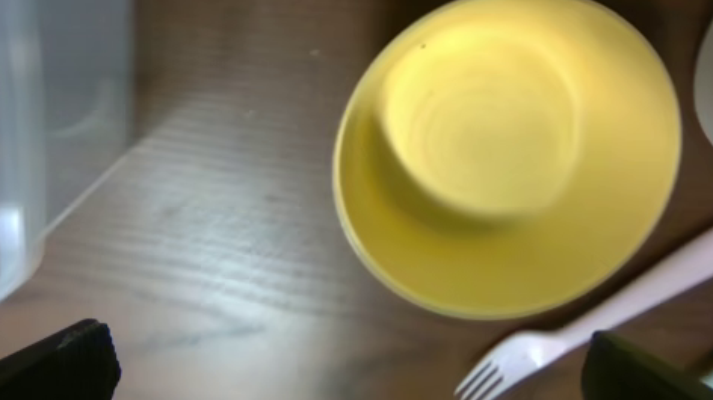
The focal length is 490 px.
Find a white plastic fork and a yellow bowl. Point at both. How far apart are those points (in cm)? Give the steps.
White plastic fork: pixel (529, 349), depth ≈ 24.6 cm
Yellow bowl: pixel (508, 144), depth ≈ 21.1 cm
Gap in the image plane ≈ 10.3 cm
Depth gap = 24.6 − 21.1 = 3.5 cm
Straight-line distance = √(gap in the image plane² + depth gap²) = √(10.3² + 3.5²) = 10.9 cm
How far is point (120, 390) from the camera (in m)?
0.262
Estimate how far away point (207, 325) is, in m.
0.247
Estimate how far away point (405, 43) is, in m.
0.172
